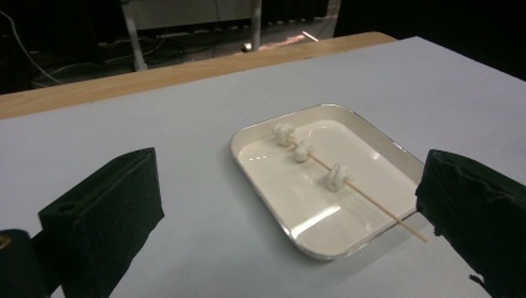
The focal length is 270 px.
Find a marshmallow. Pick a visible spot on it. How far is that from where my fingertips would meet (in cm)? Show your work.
Where the fingertips would meet: pixel (287, 164), depth ≈ 11.2 cm
Marshmallow: pixel (336, 176), depth ≈ 23.5 cm
Forward = object depth - fingertip depth = 23.5 - 11.2 = 12.3 cm
Right of the fingertips ≈ 5.5 cm
Down from the fingertips ≈ 1.8 cm
Straight-line distance = sqrt(forward^2 + right^2 + down^2) = sqrt(12.3^2 + 5.5^2 + 1.8^2) = 13.6 cm
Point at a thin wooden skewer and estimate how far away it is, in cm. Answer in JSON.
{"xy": [364, 195], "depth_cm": 22.6}
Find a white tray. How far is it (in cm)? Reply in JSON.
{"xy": [329, 220], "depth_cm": 21.5}
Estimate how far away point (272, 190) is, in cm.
23.3
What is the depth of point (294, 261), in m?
0.19
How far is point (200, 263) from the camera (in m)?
0.19
